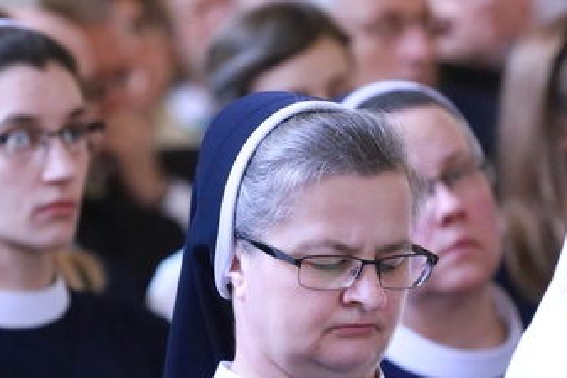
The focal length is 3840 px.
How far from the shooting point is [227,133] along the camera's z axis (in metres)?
6.72

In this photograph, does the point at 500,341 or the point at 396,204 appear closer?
the point at 396,204

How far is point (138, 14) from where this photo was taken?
15441 millimetres

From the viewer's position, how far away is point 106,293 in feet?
34.3

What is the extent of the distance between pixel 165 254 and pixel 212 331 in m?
6.51

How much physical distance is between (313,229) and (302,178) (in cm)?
10

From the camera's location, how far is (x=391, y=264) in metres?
6.27

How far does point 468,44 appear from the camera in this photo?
1699 cm

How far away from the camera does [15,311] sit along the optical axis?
915 centimetres

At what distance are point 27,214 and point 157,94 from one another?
20.3 feet

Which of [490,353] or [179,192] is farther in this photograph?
[179,192]

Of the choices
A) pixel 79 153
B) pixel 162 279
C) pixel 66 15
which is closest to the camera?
pixel 79 153

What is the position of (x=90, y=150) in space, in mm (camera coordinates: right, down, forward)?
(-492, -98, 9773)

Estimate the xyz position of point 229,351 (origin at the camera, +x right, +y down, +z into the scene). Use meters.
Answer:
(-0.10, 0.29, 6.92)

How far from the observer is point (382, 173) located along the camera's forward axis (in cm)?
635

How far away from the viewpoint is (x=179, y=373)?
686 centimetres

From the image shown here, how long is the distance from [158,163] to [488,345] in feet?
16.6

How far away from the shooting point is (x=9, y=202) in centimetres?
904

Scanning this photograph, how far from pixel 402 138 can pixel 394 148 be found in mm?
264

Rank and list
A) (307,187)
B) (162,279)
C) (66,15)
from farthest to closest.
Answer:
(66,15), (162,279), (307,187)

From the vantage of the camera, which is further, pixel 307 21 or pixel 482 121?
pixel 482 121

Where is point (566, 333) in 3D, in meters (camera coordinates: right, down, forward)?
(0.57, 0.29, 7.80)

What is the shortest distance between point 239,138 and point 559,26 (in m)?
5.21
